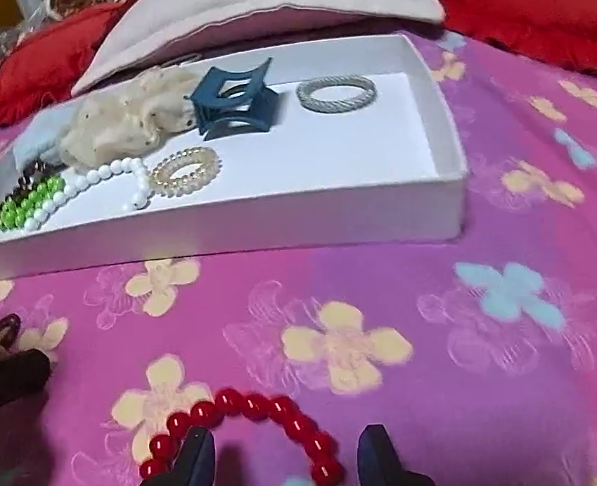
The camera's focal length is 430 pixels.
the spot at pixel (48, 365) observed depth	6.3 in
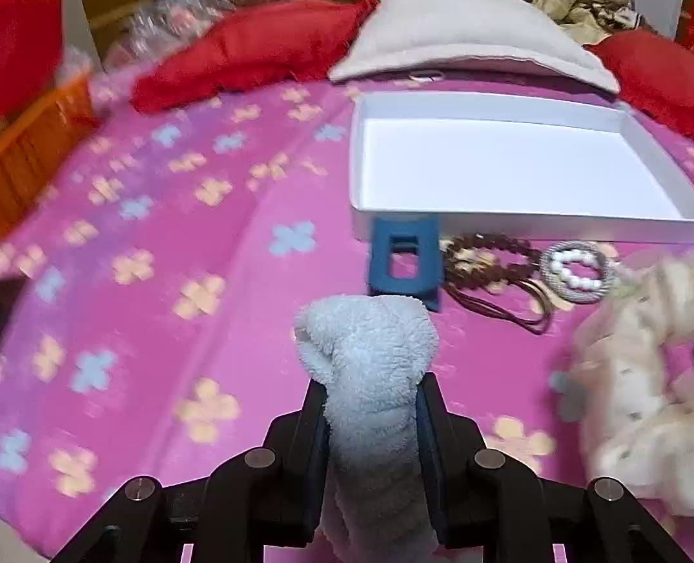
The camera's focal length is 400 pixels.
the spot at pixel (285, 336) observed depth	10.1 in
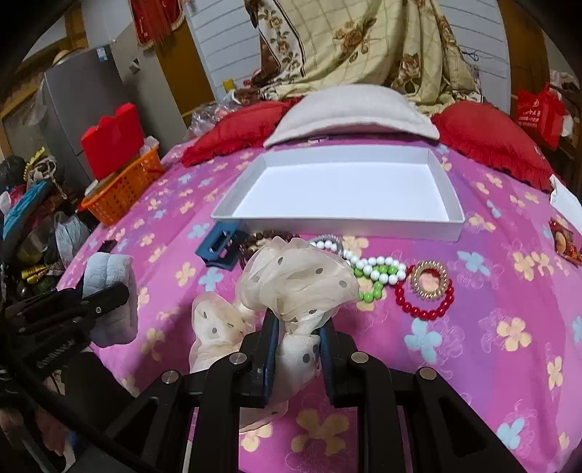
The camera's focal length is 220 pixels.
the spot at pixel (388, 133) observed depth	18.1 in
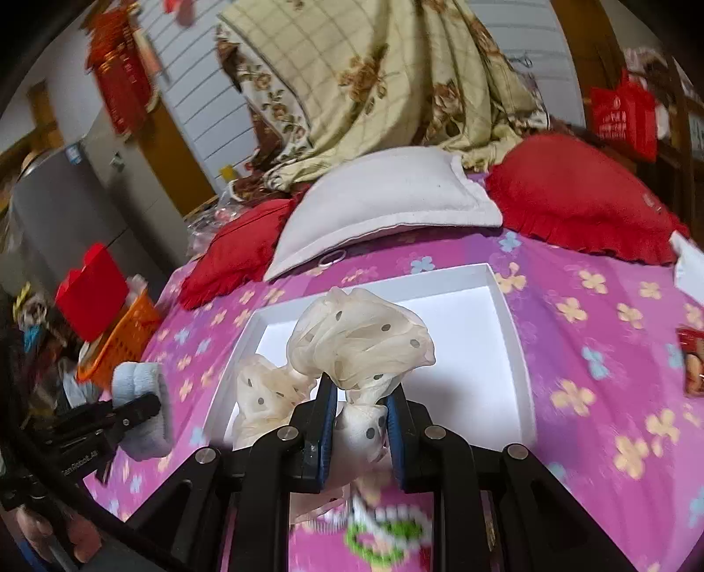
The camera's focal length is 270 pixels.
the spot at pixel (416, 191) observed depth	14.9 in
